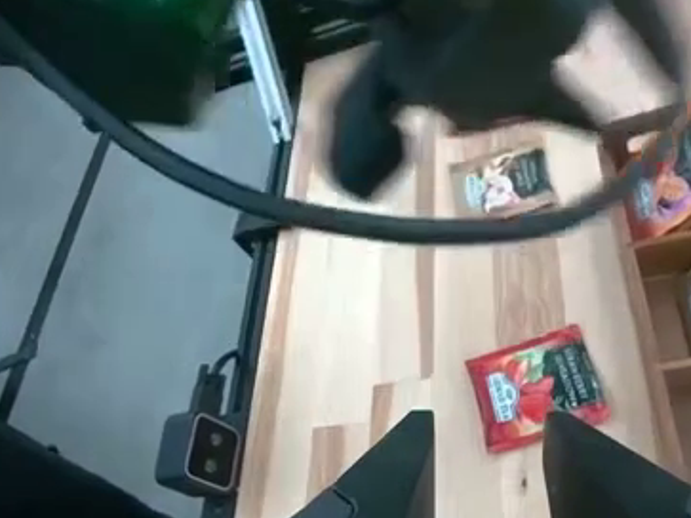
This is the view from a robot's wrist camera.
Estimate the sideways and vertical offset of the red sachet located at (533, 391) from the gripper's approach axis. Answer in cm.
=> Go 5.2 cm right and 11.4 cm down.
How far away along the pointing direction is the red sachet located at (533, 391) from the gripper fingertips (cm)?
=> Something like 24.4 cm.
